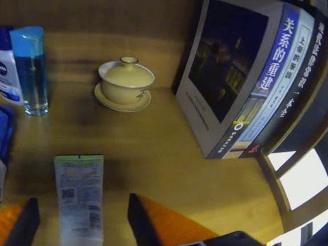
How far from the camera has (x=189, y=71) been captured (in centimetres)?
35.5

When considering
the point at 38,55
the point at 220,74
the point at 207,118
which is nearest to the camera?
the point at 38,55

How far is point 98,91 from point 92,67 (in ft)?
0.216

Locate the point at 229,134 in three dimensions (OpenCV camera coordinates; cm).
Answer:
(8.7, 1.7, 26.5)

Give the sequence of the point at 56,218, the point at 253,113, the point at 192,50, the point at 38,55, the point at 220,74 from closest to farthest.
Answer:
1. the point at 56,218
2. the point at 38,55
3. the point at 253,113
4. the point at 220,74
5. the point at 192,50

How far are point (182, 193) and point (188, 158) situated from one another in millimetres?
63

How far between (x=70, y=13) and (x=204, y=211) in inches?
14.68

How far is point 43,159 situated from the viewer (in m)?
0.218

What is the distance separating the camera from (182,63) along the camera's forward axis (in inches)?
15.48

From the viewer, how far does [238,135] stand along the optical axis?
0.887 feet

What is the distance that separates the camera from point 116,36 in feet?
1.037

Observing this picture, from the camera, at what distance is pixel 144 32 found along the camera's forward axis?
1.065 ft

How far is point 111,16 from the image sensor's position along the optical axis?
0.288m

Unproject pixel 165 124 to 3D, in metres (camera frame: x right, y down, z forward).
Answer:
(0.003, 0.003, 0.335)

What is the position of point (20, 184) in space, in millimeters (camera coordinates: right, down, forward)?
(-153, 82, 183)

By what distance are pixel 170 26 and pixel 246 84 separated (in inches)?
7.37

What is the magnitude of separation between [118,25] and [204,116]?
0.212 meters

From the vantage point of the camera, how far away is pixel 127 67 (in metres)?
0.294

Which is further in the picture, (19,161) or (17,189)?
(19,161)

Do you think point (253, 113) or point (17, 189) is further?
point (253, 113)

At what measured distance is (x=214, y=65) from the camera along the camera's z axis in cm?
28.4

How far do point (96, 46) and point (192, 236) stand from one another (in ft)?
1.108

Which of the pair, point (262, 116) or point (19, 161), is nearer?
point (19, 161)
